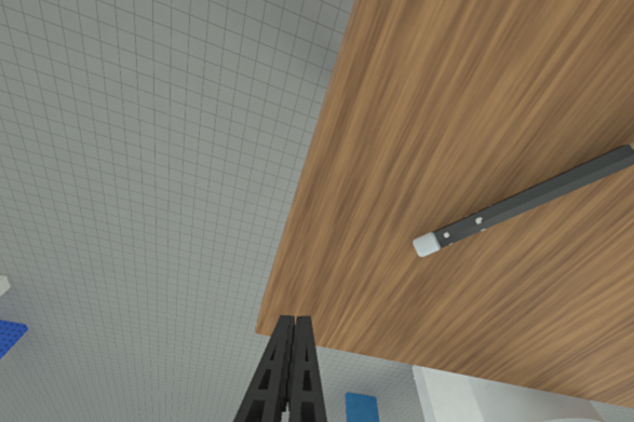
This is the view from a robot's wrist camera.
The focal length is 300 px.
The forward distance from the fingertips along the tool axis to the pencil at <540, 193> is 37 mm.
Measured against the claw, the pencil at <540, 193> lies right.
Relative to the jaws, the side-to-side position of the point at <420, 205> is 53 mm to the right.
